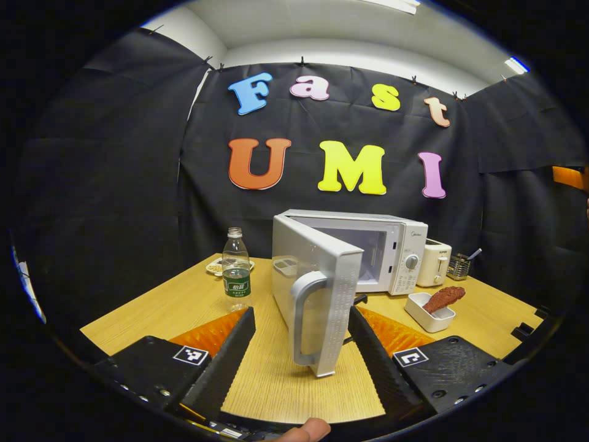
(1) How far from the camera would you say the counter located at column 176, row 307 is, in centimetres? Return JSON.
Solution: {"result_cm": 34.1}
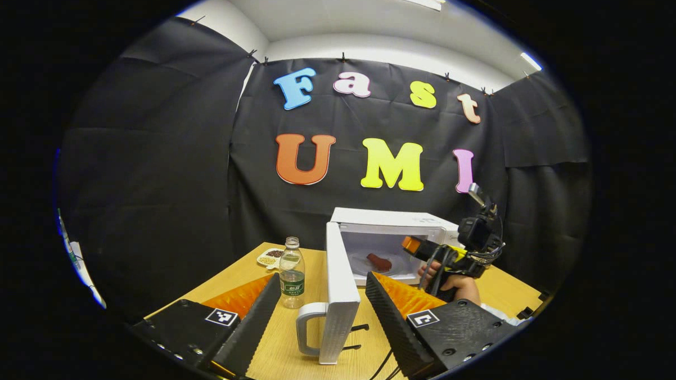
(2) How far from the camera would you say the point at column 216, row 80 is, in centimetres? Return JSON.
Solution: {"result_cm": 57.2}
